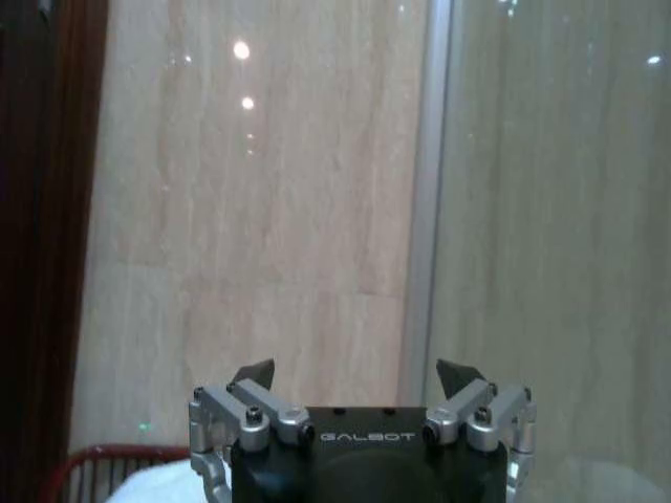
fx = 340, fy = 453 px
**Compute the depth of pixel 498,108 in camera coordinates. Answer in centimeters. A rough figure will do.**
66 centimeters.

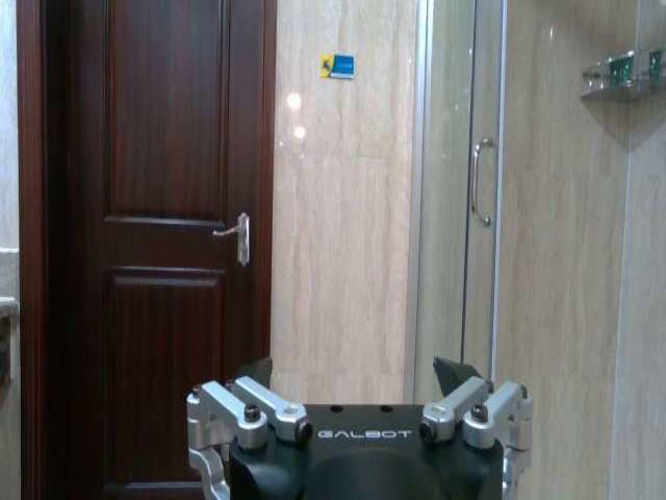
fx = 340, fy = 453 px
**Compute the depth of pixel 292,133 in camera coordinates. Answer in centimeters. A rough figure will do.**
120 centimeters.

